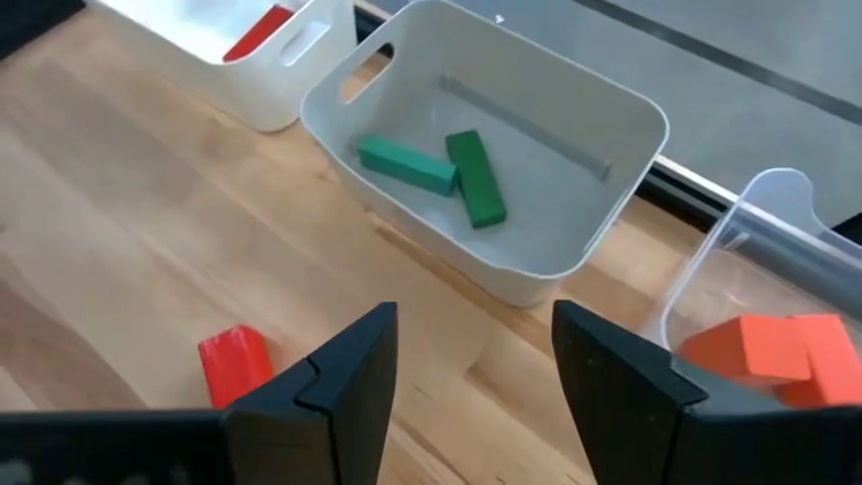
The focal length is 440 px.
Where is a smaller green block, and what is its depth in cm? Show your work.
Position in the image: (391, 159)
Edges: (358, 147), (454, 182)
Size in the image = √((454 − 358)² + (182 − 147)²) = 102 px
Physical size ≈ 7.7 cm
Depth = focal length × physical size / size in the image = 440 × 7.7 / 102 = 33.2 cm
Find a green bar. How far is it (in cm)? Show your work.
Position in the image: (468, 155)
Edges: (459, 184), (494, 172)
Size in the image = √((494 − 459)² + (184 − 172)²) = 37 px
Physical size ≈ 2.7 cm
Depth = focal length × physical size / size in the image = 440 × 2.7 / 37 = 32.1 cm
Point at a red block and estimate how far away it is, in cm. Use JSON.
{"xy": [235, 356], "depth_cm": 25.5}
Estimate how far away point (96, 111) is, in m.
0.380
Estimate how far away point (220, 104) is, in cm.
36.0
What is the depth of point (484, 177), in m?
0.318
